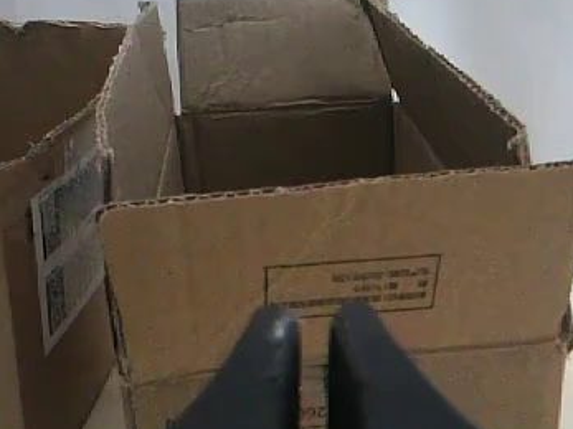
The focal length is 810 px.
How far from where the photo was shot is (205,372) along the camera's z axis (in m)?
0.24

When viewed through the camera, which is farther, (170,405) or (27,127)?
(27,127)

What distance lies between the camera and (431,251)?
218mm

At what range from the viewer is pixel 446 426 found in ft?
0.27

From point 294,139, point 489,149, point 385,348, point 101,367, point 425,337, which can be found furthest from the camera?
point 101,367

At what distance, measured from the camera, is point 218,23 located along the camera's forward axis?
454 mm

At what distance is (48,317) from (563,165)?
0.29 metres

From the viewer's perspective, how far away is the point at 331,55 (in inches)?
17.91

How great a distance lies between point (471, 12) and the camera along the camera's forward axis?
2.060 feet

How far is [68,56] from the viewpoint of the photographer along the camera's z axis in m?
0.61

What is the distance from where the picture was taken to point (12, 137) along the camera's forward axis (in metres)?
0.65

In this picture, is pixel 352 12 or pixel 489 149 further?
pixel 352 12

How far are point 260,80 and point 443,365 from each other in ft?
0.84

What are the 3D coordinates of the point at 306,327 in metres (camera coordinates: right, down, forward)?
(0.006, 0.032, 0.231)

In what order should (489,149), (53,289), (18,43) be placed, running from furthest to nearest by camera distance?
(18,43)
(53,289)
(489,149)

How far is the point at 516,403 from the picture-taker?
25.3 cm

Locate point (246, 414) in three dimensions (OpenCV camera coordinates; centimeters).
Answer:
(-0.4, 2.1, 8.4)

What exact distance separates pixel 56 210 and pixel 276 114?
0.14 metres

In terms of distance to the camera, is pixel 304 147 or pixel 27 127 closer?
pixel 304 147

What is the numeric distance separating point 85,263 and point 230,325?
0.849 ft

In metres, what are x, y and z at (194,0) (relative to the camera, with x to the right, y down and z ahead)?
(-0.052, -0.120, 0.452)

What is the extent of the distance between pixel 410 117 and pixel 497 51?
269 millimetres

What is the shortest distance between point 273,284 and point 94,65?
43.1 centimetres
